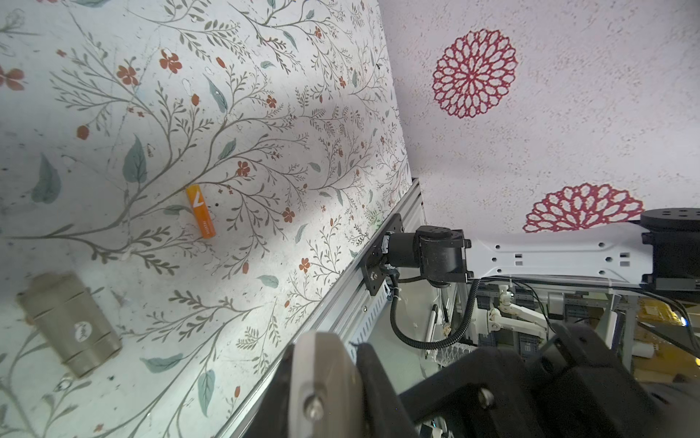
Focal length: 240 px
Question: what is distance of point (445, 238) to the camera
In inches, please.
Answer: 16 in.

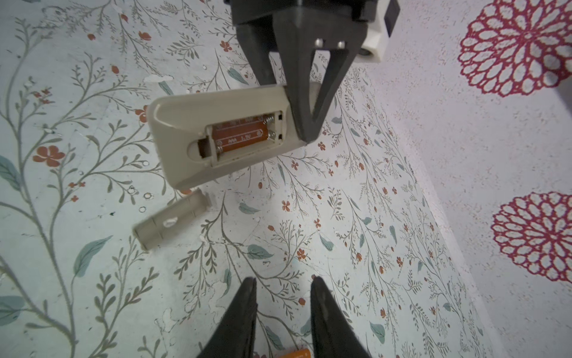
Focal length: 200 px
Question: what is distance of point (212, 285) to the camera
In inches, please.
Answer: 7 in.

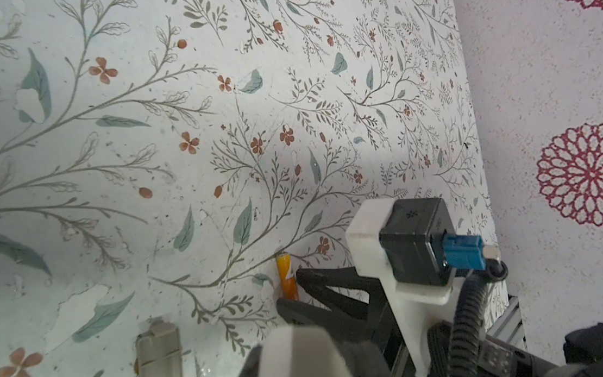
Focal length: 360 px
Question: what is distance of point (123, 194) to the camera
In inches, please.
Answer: 8 in.

